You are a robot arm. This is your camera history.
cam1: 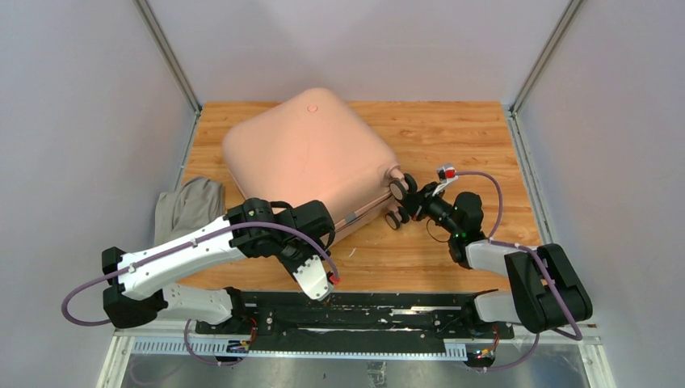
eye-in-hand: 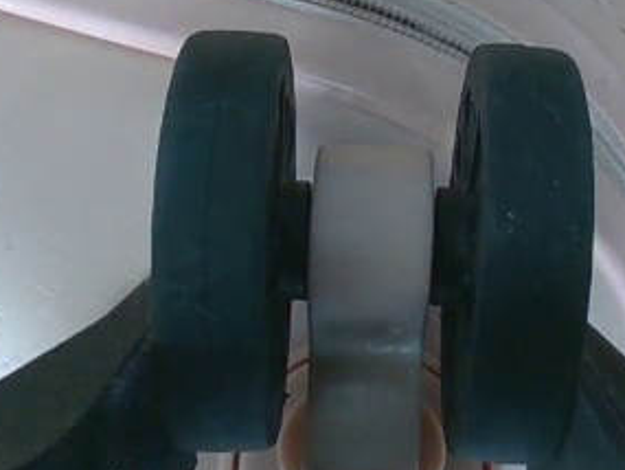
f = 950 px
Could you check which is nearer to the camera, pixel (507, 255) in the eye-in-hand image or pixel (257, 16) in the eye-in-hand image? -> Pixel (507, 255) in the eye-in-hand image.
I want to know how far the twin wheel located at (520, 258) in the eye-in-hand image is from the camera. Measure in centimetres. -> 9.9 centimeters.
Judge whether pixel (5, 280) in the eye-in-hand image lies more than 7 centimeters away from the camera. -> Yes.
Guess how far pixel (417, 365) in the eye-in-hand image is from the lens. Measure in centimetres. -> 11.9 centimeters.
